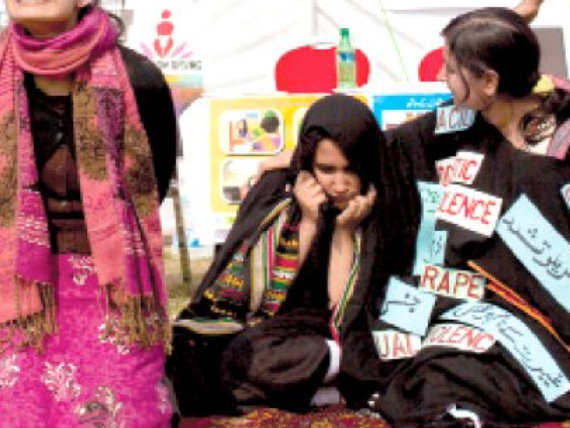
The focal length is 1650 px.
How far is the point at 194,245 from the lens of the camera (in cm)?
701

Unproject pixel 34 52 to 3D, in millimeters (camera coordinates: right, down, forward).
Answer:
(-558, -359, 3686)

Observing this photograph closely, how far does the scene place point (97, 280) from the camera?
12.2 feet

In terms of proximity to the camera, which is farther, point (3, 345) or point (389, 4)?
point (389, 4)

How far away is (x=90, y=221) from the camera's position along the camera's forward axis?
3.66 m

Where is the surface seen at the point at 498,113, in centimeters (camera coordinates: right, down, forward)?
(59, -28, 450)

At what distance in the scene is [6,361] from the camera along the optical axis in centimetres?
368

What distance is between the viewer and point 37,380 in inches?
144

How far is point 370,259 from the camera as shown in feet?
14.7

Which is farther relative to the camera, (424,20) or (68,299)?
(424,20)

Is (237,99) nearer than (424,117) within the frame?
No

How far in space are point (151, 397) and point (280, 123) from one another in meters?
2.85

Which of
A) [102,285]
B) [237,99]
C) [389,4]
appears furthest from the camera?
[389,4]

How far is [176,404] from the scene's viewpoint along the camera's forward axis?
4119 mm

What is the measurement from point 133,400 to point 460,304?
110 centimetres

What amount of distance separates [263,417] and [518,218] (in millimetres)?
860

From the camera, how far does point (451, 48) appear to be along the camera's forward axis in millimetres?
4421

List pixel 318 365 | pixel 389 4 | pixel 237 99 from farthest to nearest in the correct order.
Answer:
1. pixel 389 4
2. pixel 237 99
3. pixel 318 365

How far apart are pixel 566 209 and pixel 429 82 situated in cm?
239

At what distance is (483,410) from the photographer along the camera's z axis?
409 centimetres

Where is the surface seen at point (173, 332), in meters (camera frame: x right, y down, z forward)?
(-0.29, 0.31, 4.38)

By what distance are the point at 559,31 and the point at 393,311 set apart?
3.08m

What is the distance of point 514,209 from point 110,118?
1.25 m
